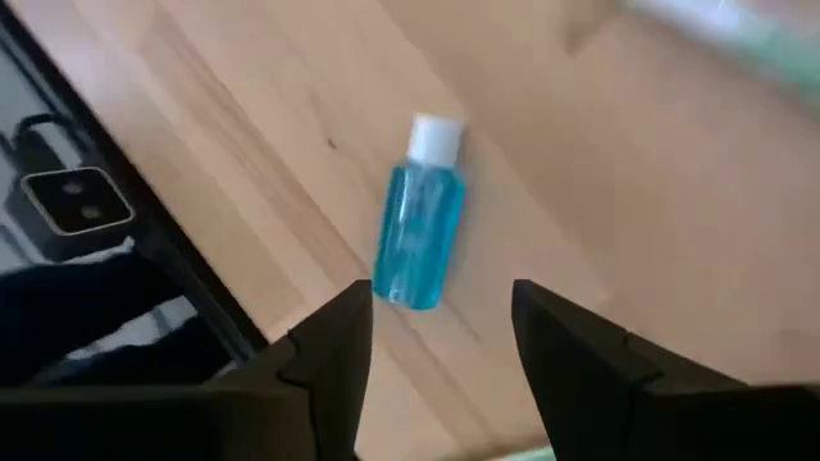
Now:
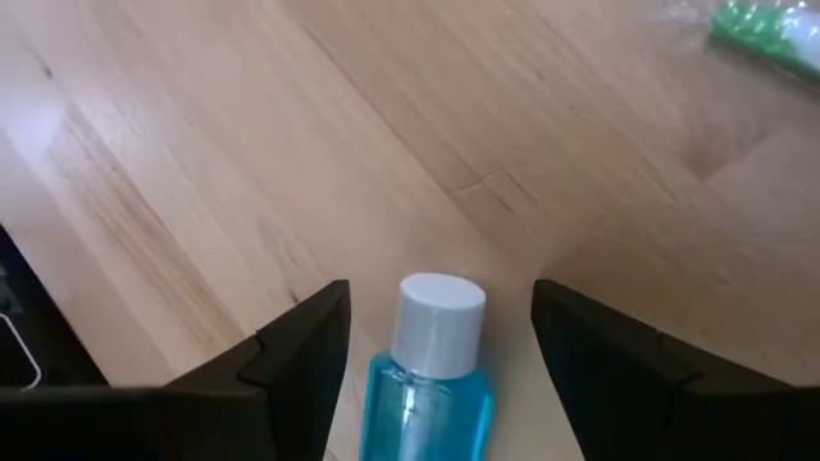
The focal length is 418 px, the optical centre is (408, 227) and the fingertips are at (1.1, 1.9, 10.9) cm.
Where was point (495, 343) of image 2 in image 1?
[468, 164]
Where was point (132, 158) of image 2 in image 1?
[211, 50]
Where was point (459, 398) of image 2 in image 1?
[444, 188]
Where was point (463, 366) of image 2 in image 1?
[447, 161]
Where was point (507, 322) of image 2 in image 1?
[474, 147]
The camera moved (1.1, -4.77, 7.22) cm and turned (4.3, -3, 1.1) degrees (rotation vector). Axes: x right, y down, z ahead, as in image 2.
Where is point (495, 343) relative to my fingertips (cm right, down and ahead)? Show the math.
Match in image 1: (468, 164)
Lens distortion: small
With the camera's turn undone = (468, 164) rotated by (-4.3, 3, -1.1) degrees = (489, 194)
Disparity in y = 194 - 343 = -149 px
Pixels from centre = 194 - 227 = -33 px
Depth = (focal length * move down - pixels from centre * move ahead) / disparity = (418 * (-4.77) - (-33) * 7.22) / (-149) = (-1993.86 - (-238.26)) / (-149) = -1755.6 / (-149) = 11.8 cm
Right of the camera = (x - centre x) * depth / focal length = (495 - 408) * 11.8 / 418 = 2.5 cm
Down from the camera = (y - centre y) * depth / focal length = (343 - 227) * 11.8 / 418 = 3.3 cm
Offset = (right, down, depth) - fingertips = (2.5, 3.3, 11.8) - (1.1, 1.9, 10.9) = (1.4, 1.4, 0.9) cm
Between the fingers? maybe
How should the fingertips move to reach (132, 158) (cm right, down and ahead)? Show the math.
Match in image 1: (211, 50)
Lens distortion: small
With the camera's turn undone = (211, 50) rotated by (-4.3, 3, -1.1) degrees = (239, 93)
Disparity in x = 239 - 132 = 107 px
Pixels from centre = 239 - 408 = -169 px
Depth = (focal length * move right - pixels from centre * move ahead) / disparity = (418 * 1.1 - (-169) * 7.22) / 107 = (459.8 - (-1220.18)) / 107 = 1679.98 / 107 = 15.7 cm
Right of the camera = (x - centre x) * depth / focal length = (132 - 408) * 15.7 / 418 = -10.4 cm
Down from the camera = (y - centre y) * depth / focal length = (158 - 227) * 15.7 / 418 = -2.6 cm
Offset = (right, down, depth) - fingertips = (-10.4, -2.6, 15.7) - (1.1, 1.9, 10.9) = (-11.5, -4.5, 4.8) cm
Between the fingers? no
